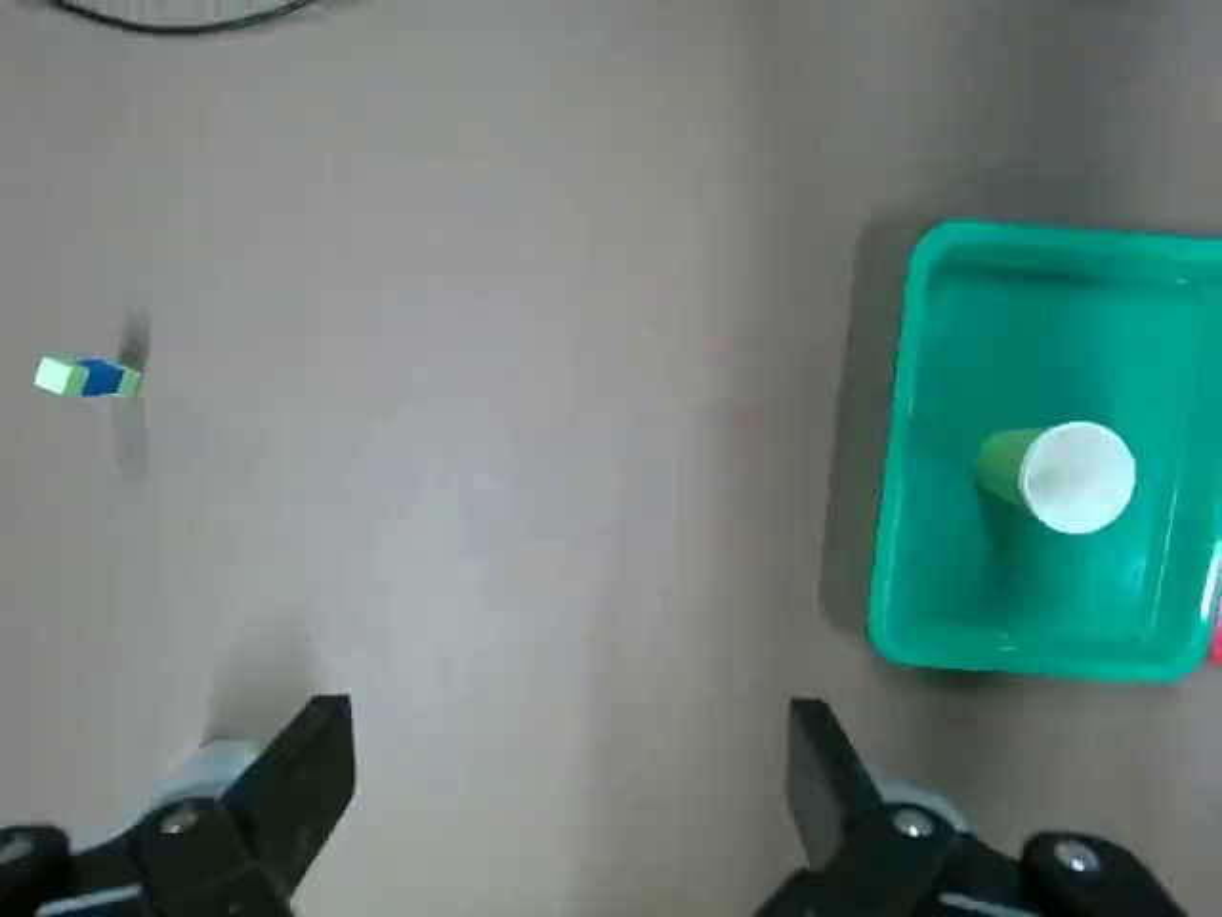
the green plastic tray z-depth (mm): 570
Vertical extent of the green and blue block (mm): 87
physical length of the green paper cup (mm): 104
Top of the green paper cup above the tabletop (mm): 108
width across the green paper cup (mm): 68
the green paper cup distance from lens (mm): 477
